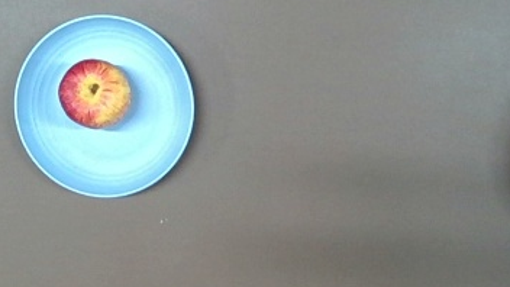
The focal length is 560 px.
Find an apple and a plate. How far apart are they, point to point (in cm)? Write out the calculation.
Apple: pixel (96, 86), depth ≈ 57.3 cm
Plate: pixel (118, 161), depth ≈ 63.5 cm
Difference in the image plane ≈ 7.7 cm
Depth difference = 63.5 − 57.3 = 6.2 cm
Straight-line distance = √(difference in the image plane² + depth difference²) = √(7.7² + 6.2²) = 9.9 cm
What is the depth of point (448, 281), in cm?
64.2
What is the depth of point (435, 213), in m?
0.634
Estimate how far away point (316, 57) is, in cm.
61.9
